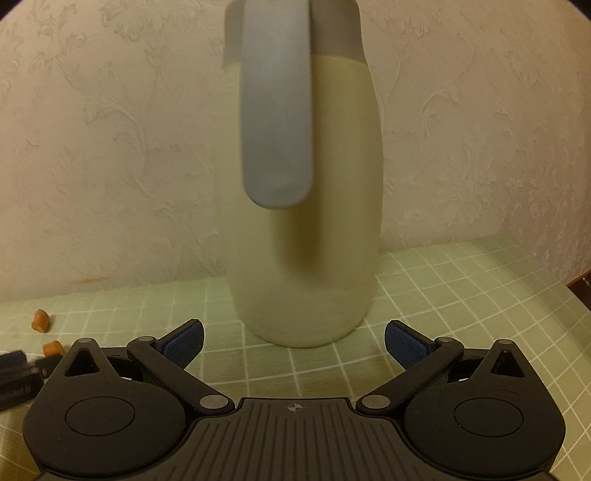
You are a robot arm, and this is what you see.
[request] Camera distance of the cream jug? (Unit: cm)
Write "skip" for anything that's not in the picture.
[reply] 17.2 cm
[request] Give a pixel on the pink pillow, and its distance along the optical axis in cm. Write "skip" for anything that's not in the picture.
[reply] skip
